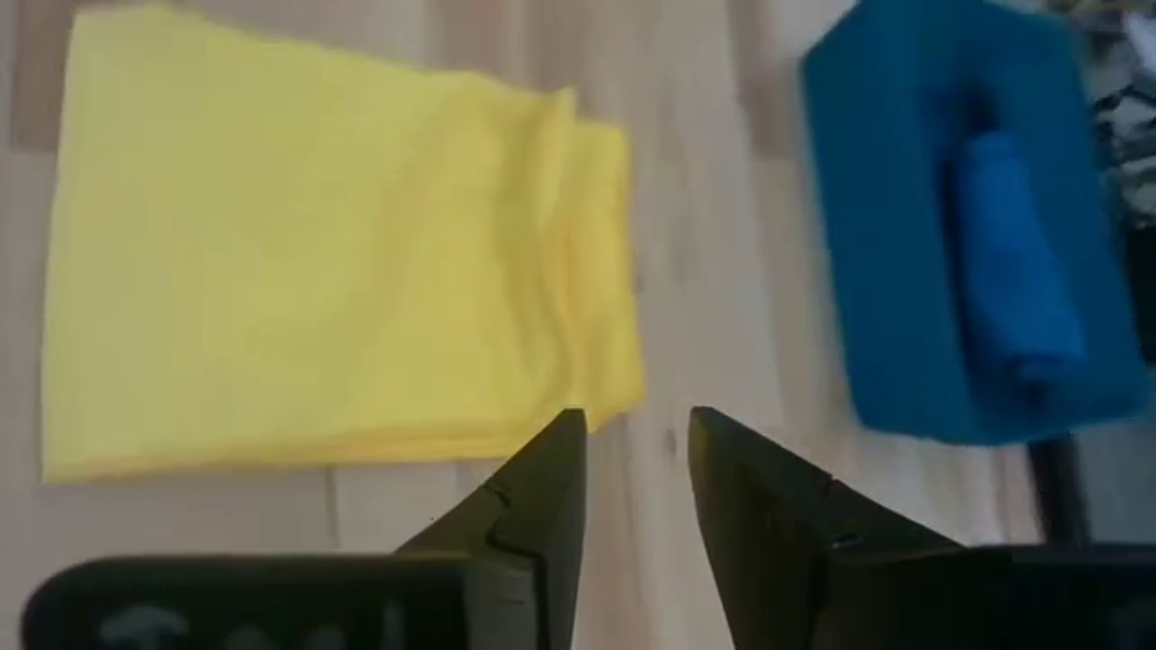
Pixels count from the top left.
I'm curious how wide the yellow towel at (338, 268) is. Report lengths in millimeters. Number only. 210
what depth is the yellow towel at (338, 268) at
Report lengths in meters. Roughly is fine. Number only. 0.22
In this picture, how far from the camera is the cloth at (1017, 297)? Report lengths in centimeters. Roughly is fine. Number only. 35
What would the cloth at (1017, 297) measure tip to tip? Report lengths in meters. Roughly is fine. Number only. 0.16
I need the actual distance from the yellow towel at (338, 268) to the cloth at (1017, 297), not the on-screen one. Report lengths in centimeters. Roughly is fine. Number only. 37
